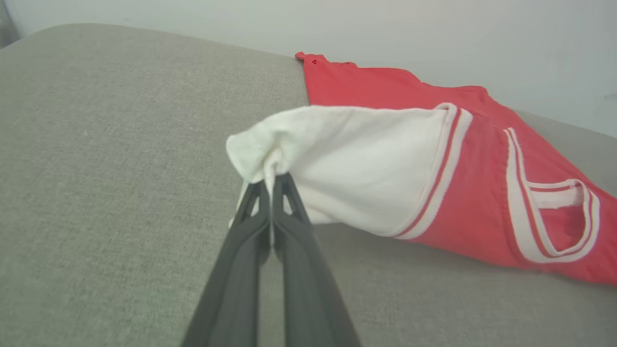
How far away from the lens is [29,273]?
0.486ft

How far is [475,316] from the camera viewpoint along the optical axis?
20.2cm

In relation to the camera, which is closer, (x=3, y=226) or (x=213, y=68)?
(x=3, y=226)

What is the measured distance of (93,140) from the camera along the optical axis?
0.704ft

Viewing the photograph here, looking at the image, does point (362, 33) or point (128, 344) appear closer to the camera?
point (128, 344)

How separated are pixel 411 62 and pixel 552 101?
1.229ft

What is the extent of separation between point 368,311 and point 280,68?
0.309 metres

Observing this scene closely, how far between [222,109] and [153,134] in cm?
7.2

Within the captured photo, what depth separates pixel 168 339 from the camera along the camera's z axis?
0.491ft

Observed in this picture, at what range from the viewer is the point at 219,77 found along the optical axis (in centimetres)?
32.2

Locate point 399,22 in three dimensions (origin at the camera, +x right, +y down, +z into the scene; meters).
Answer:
(0.180, -0.300, 0.552)

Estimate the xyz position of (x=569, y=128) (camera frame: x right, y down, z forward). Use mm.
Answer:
(441, -76, 488)

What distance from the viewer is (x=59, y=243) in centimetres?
16.1

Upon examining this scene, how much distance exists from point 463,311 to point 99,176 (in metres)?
0.276

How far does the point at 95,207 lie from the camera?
18.0cm

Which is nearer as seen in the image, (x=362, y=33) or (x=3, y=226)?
(x=3, y=226)

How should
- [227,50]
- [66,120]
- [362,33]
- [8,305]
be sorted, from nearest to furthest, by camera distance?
[8,305], [66,120], [227,50], [362,33]

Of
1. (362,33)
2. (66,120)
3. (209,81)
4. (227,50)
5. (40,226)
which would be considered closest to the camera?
(40,226)

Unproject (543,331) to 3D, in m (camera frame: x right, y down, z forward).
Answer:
(0.167, 0.113, 0.209)

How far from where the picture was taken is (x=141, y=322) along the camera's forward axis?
5.92 inches

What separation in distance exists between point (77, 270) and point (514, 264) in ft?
1.013

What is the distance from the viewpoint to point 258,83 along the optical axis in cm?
33.1

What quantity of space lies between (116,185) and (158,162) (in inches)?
1.35
